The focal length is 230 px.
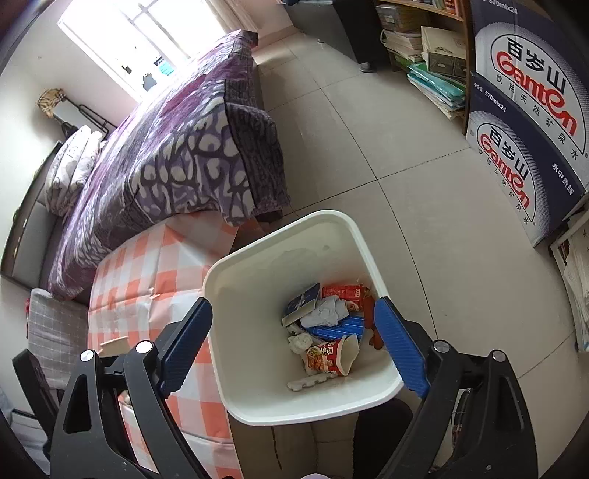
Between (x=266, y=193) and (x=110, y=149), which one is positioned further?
(x=110, y=149)

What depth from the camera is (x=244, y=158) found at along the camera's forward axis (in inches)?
15.55

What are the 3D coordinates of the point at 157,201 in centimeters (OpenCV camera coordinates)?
(-30.5, -8.7, 43.3)

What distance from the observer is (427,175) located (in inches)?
19.76

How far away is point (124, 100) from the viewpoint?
1.605 meters

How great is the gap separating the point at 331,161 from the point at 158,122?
53.0 centimetres

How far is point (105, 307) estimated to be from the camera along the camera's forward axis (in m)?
0.415

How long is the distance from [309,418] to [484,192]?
1.972 feet

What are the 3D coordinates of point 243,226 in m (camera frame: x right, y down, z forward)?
(-0.121, -0.035, 0.529)

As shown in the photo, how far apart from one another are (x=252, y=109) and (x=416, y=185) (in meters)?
0.425

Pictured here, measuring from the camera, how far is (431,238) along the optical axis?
1.468 ft

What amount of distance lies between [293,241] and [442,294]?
344mm

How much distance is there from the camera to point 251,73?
567mm

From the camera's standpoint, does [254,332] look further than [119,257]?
No

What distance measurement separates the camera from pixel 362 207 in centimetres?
54.9

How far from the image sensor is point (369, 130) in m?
0.638

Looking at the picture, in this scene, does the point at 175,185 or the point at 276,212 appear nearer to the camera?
the point at 175,185

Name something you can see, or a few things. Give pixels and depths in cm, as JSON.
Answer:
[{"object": "bin", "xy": [257, 387], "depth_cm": 28.2}, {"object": "tiled floor", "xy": [405, 147], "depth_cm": 56.1}]
